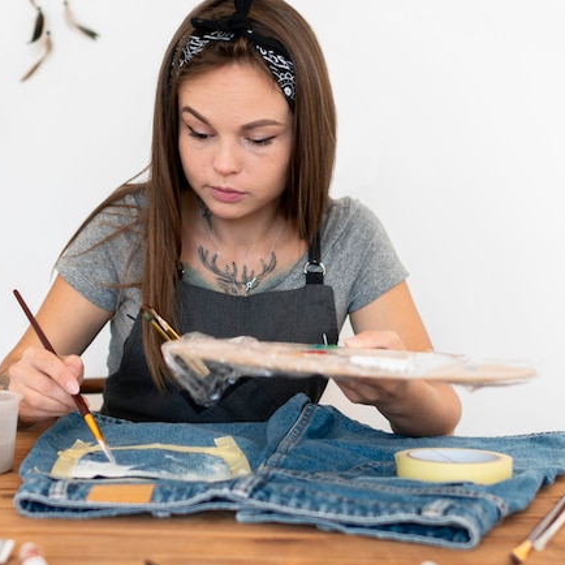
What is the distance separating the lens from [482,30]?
2.11 metres

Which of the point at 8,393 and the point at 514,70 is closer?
the point at 8,393

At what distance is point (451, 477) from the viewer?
91cm

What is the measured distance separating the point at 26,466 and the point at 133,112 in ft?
4.17

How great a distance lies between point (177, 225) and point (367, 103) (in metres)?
0.73

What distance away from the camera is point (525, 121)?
2124 millimetres

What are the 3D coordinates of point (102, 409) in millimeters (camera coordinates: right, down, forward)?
(-317, 224, 1663)

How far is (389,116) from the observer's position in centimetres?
211

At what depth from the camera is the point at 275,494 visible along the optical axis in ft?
2.73

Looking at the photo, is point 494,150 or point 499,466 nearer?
point 499,466

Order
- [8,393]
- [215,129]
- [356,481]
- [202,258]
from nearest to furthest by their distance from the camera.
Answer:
[356,481] < [8,393] < [215,129] < [202,258]

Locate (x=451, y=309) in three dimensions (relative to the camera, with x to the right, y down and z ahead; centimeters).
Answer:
(38, 6, 216)

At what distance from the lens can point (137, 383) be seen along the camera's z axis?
60.5 inches

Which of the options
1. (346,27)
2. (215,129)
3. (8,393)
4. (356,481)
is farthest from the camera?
(346,27)

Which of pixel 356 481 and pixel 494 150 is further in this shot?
pixel 494 150

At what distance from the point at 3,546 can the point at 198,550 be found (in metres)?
0.15

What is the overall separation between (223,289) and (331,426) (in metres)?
0.48

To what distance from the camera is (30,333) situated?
4.87 ft

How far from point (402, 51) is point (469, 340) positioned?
2.17 ft

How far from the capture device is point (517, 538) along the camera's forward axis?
810mm

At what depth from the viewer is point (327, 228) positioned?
5.45 feet

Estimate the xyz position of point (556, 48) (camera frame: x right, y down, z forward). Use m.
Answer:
(0.60, -0.51, 2.11)

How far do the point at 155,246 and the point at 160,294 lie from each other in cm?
8
